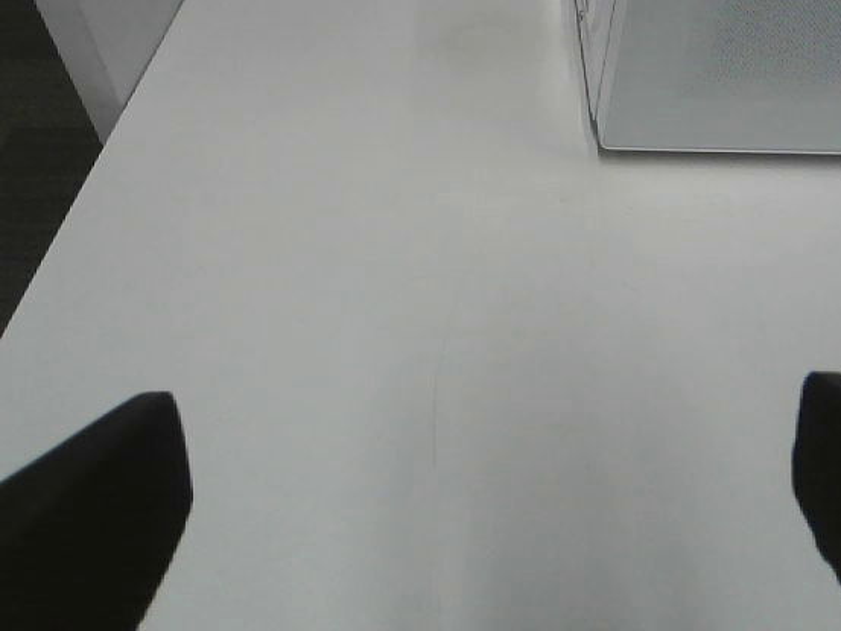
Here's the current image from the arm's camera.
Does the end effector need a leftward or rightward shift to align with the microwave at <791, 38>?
right
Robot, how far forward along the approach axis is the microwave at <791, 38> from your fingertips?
37.2 centimeters
